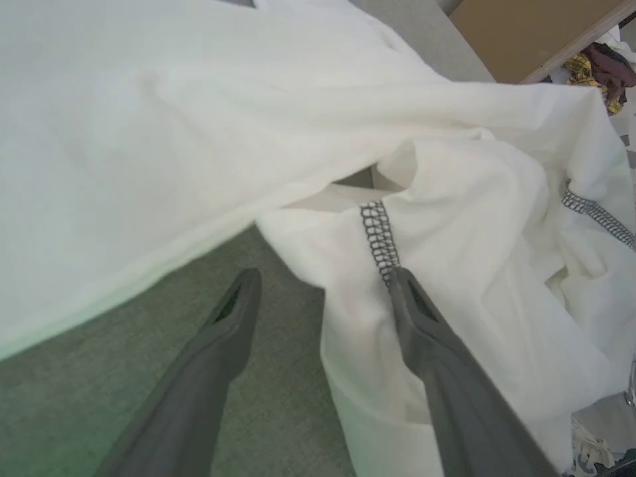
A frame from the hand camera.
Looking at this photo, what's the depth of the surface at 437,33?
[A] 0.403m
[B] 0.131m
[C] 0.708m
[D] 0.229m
A
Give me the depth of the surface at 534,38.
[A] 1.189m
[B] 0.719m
B
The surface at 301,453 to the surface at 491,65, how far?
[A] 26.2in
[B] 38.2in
B
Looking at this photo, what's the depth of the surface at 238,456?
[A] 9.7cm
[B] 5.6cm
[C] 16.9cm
A
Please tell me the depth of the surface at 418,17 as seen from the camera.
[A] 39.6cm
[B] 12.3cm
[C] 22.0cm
A
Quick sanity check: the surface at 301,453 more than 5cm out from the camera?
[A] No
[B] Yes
B
